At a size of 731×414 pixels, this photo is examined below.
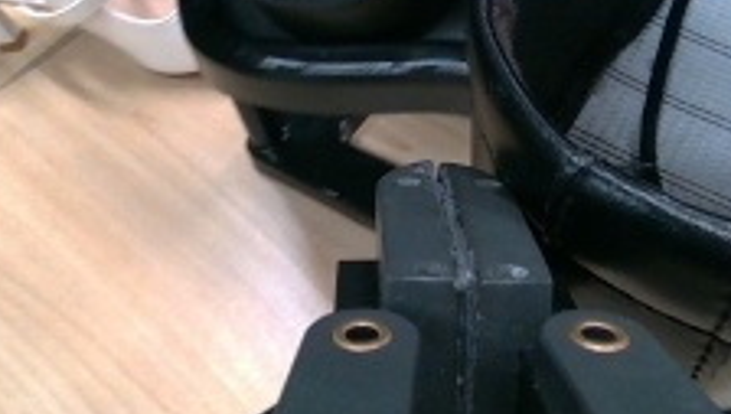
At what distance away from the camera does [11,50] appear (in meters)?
0.431

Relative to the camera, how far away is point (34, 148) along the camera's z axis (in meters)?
0.381

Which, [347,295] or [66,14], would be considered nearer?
[347,295]

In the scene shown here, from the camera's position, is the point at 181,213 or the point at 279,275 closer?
the point at 279,275

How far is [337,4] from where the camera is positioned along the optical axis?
0.203m

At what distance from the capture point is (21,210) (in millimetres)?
358

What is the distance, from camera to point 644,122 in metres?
0.175

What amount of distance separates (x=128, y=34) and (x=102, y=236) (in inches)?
4.18

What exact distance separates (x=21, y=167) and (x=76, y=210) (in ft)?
0.164

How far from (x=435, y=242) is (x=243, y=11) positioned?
0.175m

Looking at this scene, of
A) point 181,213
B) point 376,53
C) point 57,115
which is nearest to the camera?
point 376,53

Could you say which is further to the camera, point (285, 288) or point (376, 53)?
point (285, 288)

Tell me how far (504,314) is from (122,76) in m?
0.365

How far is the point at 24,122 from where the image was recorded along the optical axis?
0.394 m

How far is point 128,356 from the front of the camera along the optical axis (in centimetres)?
30.2

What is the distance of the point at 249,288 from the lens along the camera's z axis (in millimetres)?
310

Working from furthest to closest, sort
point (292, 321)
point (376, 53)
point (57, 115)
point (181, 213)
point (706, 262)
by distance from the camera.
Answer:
point (57, 115), point (181, 213), point (292, 321), point (376, 53), point (706, 262)

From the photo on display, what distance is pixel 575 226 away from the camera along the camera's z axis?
86mm

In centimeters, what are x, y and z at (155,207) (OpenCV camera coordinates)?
(-10.1, 0.0, 34.4)

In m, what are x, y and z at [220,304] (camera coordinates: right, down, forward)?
(-0.062, 0.042, 0.308)

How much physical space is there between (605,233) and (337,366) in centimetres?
3.7

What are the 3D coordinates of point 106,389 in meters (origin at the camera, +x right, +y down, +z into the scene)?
(-0.107, 0.075, 0.296)
